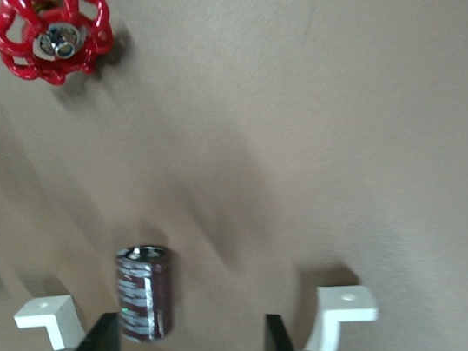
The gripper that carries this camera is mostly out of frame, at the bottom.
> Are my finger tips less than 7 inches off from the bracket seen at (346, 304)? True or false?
true
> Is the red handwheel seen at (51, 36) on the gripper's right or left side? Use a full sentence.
To bring the tool in line with the red handwheel seen at (51, 36), nudge it left.
